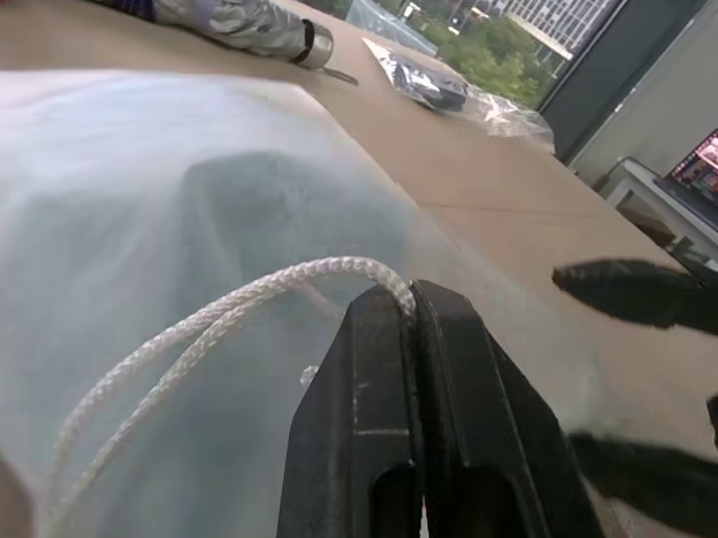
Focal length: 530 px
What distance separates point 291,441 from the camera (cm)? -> That's 6.3 centimeters.
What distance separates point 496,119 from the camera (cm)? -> That's 60.2 centimeters.
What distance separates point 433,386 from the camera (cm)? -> That's 6.7 centimeters.
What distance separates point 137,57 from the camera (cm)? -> That's 28.1 centimeters.
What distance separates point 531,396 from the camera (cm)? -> That's 6.6 centimeters.
